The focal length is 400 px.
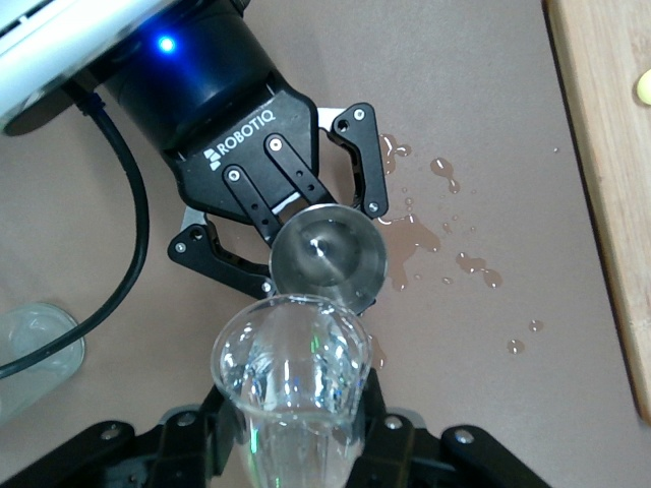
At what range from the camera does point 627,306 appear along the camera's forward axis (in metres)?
0.275

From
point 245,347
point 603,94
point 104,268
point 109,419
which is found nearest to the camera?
point 245,347

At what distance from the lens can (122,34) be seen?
111 mm

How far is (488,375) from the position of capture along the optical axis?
0.309 meters

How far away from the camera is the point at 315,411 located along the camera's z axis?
0.133 meters

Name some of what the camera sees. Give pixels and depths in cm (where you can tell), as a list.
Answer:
- clear glass (290,372)
- puddle (417,238): 29.3 cm

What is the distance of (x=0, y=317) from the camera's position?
0.289m

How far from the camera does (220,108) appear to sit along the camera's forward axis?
0.485ft

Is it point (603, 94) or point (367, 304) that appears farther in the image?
point (603, 94)

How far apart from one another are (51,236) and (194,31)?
25.6 centimetres

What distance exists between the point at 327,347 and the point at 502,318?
205 millimetres

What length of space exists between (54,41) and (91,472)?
11.0cm

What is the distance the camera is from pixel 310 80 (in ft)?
0.910

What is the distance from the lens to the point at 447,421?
31.9 centimetres

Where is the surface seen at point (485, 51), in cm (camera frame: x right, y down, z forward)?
(10.7, -13.2, 26.5)

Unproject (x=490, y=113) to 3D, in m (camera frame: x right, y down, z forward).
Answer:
(0.113, -0.092, 0.272)

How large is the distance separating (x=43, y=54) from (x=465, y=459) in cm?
15.2

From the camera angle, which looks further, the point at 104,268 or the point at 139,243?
the point at 104,268
